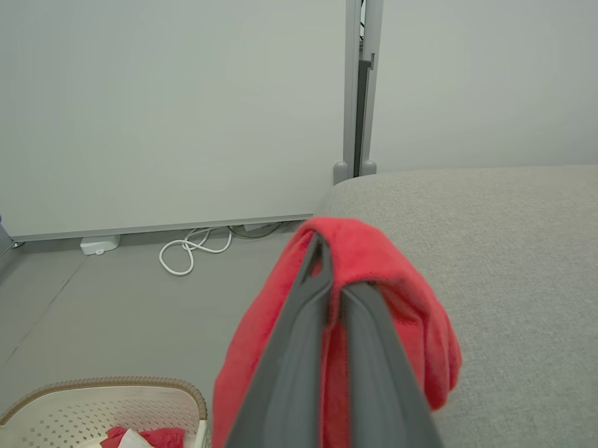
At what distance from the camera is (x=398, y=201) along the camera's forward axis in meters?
0.41

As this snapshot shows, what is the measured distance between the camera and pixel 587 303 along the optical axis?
0.782 feet

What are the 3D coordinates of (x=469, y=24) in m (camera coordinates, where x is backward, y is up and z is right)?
(-0.588, 0.422, 0.356)

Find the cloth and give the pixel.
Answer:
(400, 298)

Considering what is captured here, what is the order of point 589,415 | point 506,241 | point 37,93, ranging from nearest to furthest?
1. point 589,415
2. point 506,241
3. point 37,93

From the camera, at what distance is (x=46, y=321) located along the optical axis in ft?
2.46

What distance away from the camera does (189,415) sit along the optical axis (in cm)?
47.5

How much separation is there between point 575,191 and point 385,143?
442 mm

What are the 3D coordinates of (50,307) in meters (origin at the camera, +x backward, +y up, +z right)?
(-0.781, -0.201, -0.594)

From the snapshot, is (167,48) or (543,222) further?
(167,48)

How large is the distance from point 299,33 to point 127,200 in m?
0.60

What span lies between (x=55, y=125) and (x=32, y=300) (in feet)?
1.42

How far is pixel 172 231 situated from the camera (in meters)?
0.99

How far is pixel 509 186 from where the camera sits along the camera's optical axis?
1.343ft

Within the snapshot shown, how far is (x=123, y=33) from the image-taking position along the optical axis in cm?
61.4

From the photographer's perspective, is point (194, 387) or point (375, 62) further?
point (375, 62)

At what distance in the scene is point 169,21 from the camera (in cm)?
60.3

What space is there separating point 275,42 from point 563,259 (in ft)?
2.04
